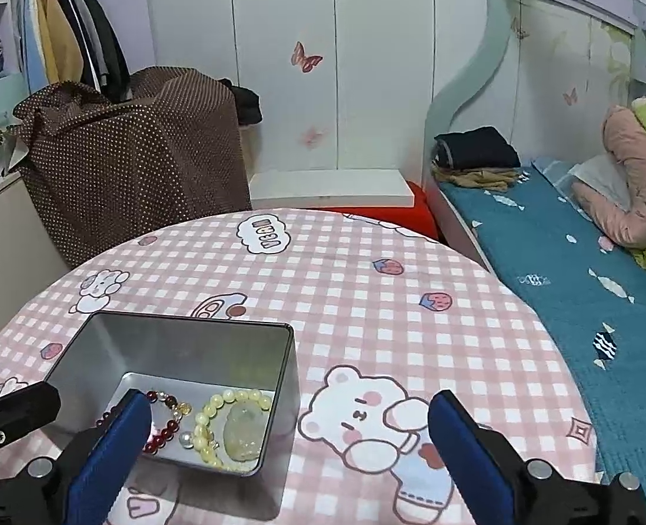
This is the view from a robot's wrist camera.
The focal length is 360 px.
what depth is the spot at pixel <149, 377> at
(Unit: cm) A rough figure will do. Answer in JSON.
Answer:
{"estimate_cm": 25}
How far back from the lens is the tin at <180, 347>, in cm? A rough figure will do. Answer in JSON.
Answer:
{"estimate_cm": 22}
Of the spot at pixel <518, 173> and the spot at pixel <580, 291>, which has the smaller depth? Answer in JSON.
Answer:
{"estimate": "spot at pixel <580, 291>"}
